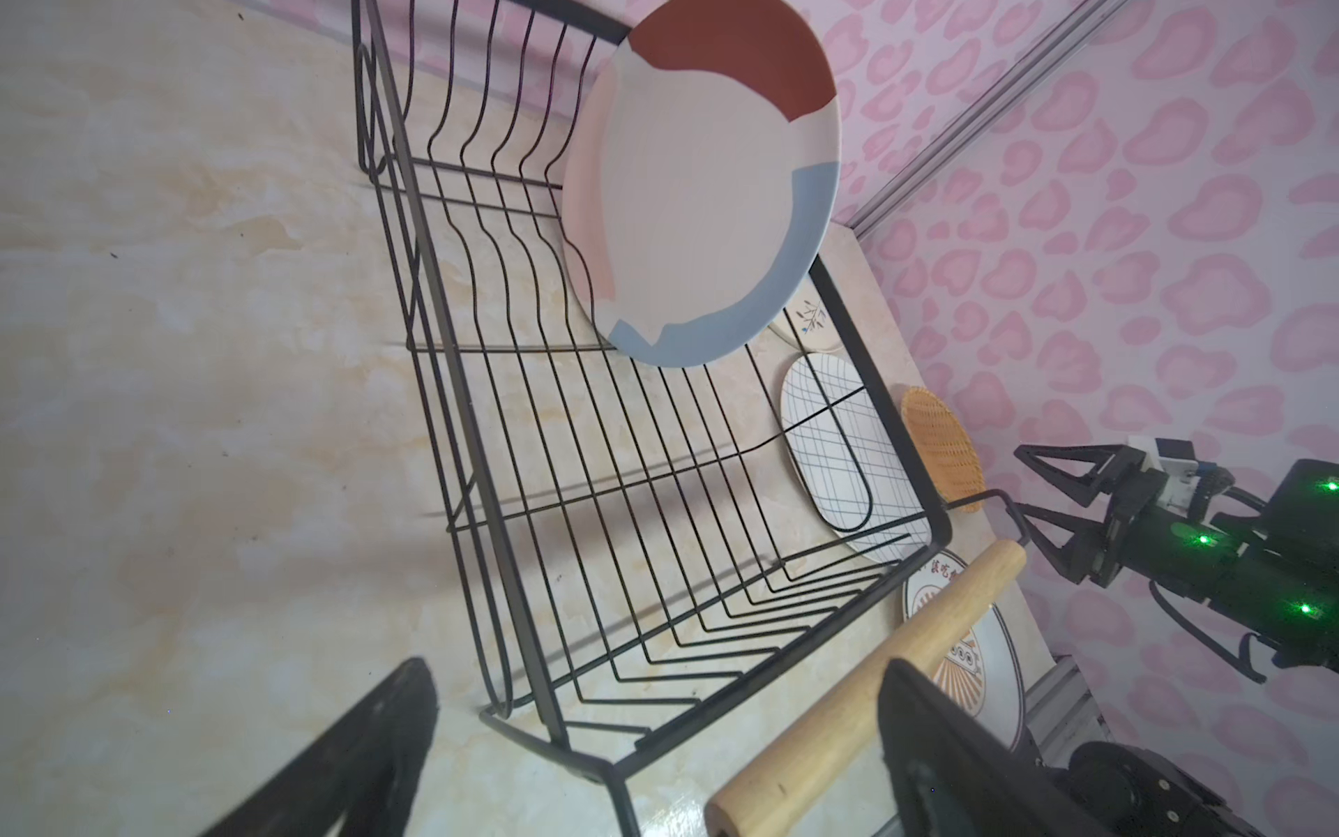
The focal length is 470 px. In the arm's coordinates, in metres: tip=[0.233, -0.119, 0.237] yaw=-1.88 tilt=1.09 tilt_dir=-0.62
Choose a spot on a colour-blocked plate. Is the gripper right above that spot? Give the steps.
Colour-blocked plate: at (703, 189)
Where the gripper would land: (436, 708)
Offset right in the picture ≈ 0.097 m
Offset up in the picture ≈ 0.319 m
Picture right, in the arm's axes = (cos(yaw), sin(yaw)) = (cos(-1.88), sin(-1.88)) = (-0.304, -0.953)
Picture up, in the arm's axes = (-sin(yaw), cos(yaw)) = (0.953, -0.304)
Move = offset right × picture right + offset up × picture up = 0.097 × (-0.304, -0.953) + 0.319 × (0.953, -0.304) = (0.275, -0.189) m
Target = tip + move = (0.233, -0.119) + (0.275, -0.189) = (0.508, -0.308) m
Distance to move = √(0.275² + (-0.189)²) = 0.334 m
Lined up (within 0.02 m)? 0.334 ≥ 0.02, so no
